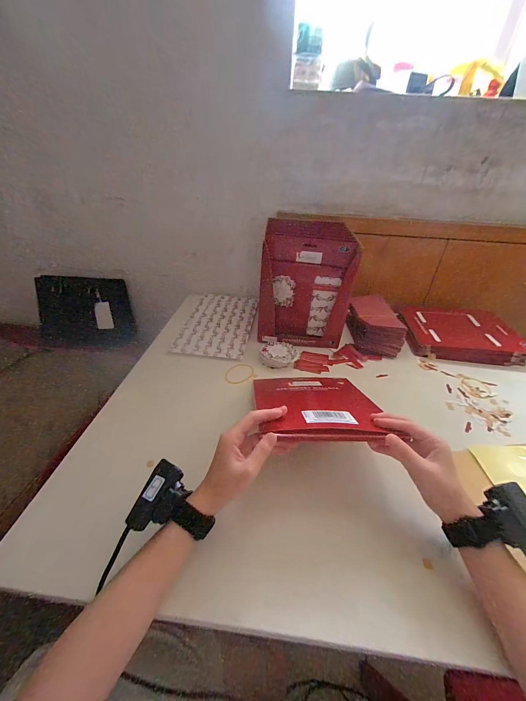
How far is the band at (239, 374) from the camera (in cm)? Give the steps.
Opposite edges: (225, 374), (253, 374)
True size ≈ 6.0 cm
Size in the image = 253 − 225 = 28 px
Focal length ≈ 280 px
Depth = focal length × true size / size in the image = 280 × 6.0 / 28 = 60.0 cm
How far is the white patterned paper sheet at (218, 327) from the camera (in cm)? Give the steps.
Opposite edges: (174, 338), (249, 338)
True size ≈ 20.2 cm
Size in the image = 249 − 174 = 75 px
Depth = focal length × true size / size in the image = 280 × 20.2 / 75 = 75.4 cm
